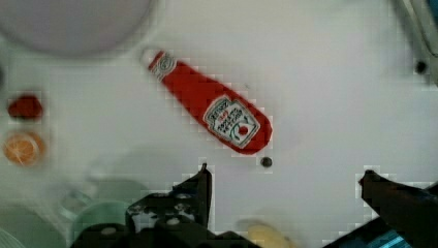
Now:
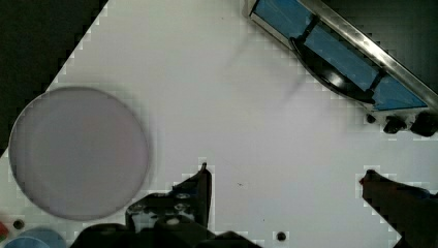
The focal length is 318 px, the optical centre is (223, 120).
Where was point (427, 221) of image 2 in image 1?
on the gripper
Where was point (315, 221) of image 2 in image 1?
out of view
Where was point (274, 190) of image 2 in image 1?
out of view
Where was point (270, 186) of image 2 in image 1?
out of view
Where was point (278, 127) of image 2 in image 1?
out of view
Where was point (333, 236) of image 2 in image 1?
out of view
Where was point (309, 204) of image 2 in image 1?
out of view
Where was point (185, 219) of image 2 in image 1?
on the gripper
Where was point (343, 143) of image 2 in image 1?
out of view
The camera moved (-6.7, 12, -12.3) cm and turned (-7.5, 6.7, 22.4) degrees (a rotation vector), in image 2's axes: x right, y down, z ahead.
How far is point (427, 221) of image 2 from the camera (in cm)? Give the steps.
Same point in image 1: it moves with the camera, so can't triangulate
Depth by eye ≈ 11.8 cm
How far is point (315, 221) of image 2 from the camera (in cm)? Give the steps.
Same point in image 1: out of view, so can't triangulate
Depth by eye ≈ 54.1 cm
